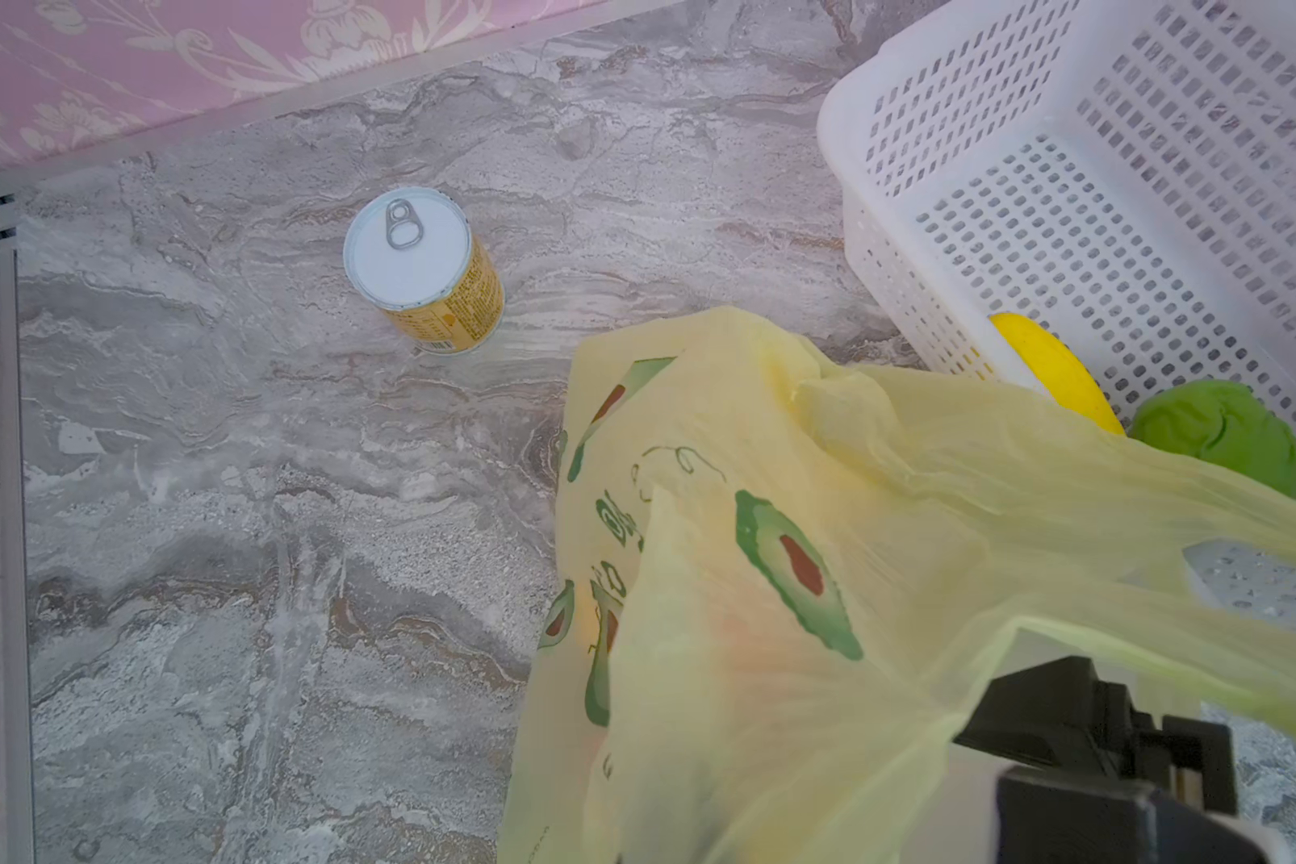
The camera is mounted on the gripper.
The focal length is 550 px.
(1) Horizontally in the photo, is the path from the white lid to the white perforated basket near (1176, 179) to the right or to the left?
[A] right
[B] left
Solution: A
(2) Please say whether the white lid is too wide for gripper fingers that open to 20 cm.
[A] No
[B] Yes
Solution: A
